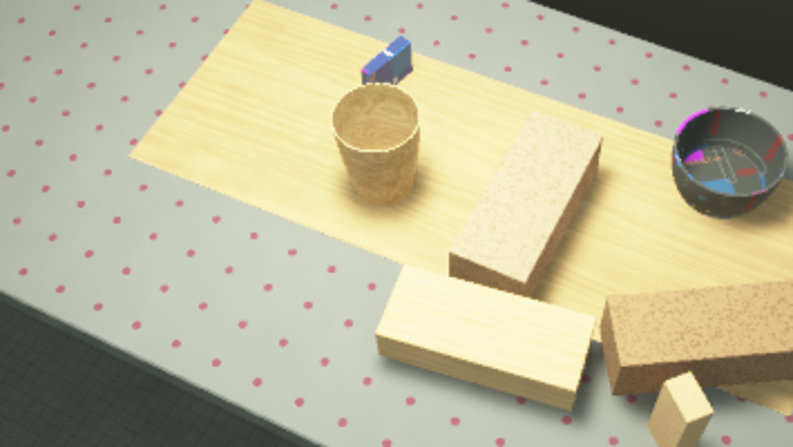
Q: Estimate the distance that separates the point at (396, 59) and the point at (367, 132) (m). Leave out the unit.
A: 0.100
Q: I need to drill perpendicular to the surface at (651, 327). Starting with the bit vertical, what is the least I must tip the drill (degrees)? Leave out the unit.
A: 0
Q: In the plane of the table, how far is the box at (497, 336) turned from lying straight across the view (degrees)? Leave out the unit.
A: 20
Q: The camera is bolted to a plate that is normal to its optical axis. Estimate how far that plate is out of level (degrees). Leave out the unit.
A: 34
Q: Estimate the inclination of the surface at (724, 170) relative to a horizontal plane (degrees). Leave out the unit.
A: 0
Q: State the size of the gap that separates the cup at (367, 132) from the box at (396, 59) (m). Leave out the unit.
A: 0.065
